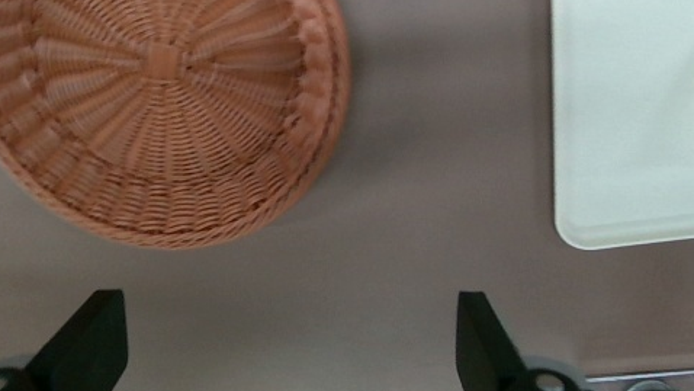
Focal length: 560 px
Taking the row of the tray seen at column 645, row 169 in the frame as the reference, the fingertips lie below it.
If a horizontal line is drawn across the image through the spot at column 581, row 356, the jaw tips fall above it.
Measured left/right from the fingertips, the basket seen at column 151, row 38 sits 13.4 cm left.
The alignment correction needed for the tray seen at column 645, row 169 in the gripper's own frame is 28.3 cm right and 4.7 cm down.
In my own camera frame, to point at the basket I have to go up.
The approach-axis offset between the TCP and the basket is 30.0 cm.
